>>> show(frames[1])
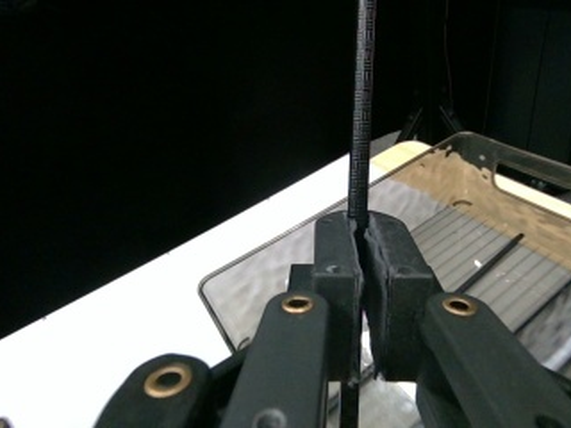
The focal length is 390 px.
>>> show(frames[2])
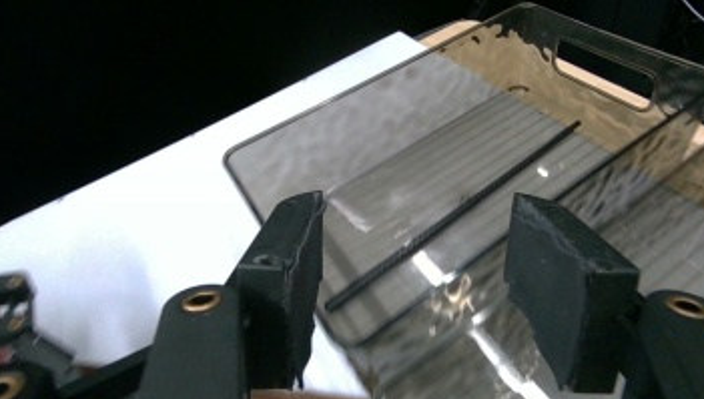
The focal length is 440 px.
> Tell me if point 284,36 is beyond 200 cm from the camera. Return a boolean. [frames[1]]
False
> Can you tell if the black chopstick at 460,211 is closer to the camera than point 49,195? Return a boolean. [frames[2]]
True
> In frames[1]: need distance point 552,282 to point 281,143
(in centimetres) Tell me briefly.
88.1 cm
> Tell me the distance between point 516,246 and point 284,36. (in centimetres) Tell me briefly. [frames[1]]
Approximately 82.8 cm.
